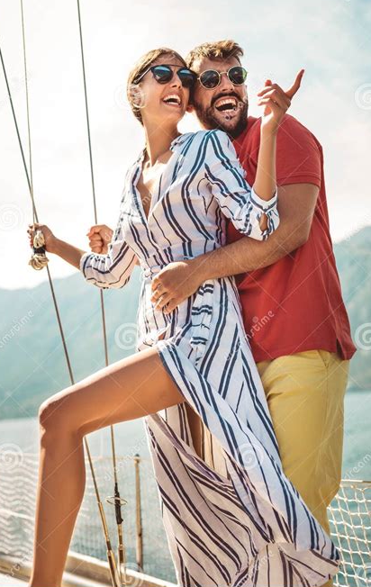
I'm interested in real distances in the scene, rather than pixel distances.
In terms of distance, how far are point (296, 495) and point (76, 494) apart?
2.33ft

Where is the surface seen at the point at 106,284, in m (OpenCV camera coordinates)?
(-0.32, -0.04, 3.34)

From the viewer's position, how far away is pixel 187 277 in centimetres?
277

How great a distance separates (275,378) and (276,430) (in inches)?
7.2

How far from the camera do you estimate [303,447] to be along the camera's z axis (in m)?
2.79

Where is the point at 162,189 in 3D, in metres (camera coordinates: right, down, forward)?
(-0.08, -0.37, 2.91)

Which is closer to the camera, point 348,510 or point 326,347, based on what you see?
point 326,347

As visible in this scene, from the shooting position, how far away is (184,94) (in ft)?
10.0

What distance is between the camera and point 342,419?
3.07 meters

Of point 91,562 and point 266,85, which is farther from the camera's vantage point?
point 91,562

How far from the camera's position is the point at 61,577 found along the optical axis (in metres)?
2.48

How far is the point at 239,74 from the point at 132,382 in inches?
54.1

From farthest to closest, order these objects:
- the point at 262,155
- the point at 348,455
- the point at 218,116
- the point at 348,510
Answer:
the point at 348,455
the point at 348,510
the point at 218,116
the point at 262,155

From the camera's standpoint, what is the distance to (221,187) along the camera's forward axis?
9.14ft

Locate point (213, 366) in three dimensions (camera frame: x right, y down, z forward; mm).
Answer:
(94, 244, 2709)

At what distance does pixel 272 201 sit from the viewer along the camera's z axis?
2674 millimetres

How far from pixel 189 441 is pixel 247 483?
0.91 ft

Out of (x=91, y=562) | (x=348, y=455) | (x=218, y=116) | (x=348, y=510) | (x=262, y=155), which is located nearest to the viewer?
(x=262, y=155)

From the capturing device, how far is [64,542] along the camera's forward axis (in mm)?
2424

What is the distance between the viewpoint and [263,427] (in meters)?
2.73

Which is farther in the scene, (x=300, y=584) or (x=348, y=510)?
(x=348, y=510)

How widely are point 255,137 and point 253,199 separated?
454 millimetres

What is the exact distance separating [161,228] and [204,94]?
0.65 meters
